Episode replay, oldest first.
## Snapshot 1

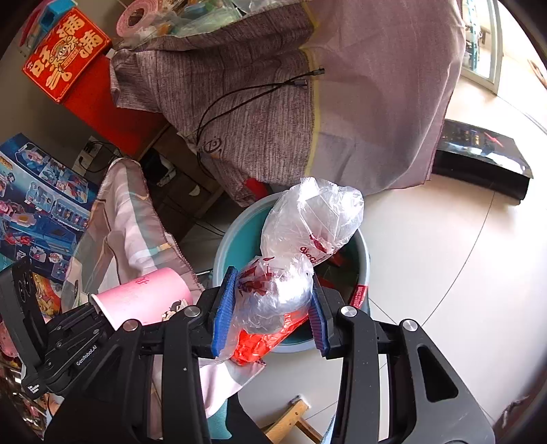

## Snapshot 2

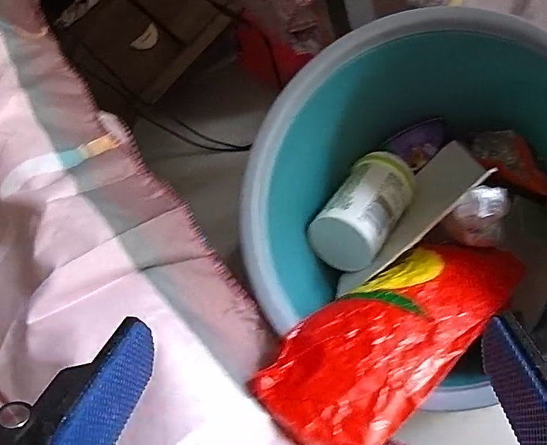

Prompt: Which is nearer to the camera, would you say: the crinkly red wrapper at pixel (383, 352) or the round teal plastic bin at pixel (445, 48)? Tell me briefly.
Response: Going with the crinkly red wrapper.

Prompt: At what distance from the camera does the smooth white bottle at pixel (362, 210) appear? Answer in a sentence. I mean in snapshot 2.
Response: It's 30.5cm away.

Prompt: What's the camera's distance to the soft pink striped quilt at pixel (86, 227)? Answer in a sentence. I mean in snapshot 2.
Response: It's about 23.1cm away.

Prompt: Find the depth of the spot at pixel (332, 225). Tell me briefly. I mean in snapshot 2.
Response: Looks like 30.9cm.

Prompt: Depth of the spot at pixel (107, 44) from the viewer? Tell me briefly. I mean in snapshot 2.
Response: Depth: 64.6cm.

